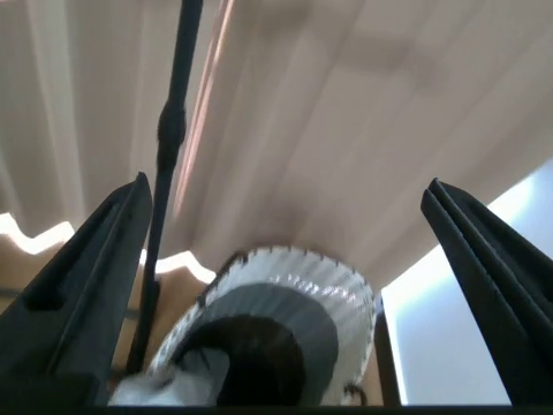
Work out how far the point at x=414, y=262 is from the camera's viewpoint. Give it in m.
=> around 1.094 m
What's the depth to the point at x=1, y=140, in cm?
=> around 74.0 cm
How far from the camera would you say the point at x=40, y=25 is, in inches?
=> around 23.0 in
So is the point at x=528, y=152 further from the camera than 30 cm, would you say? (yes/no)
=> yes
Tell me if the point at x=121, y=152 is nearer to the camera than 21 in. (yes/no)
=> no
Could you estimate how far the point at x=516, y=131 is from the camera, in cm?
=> around 81.3 cm
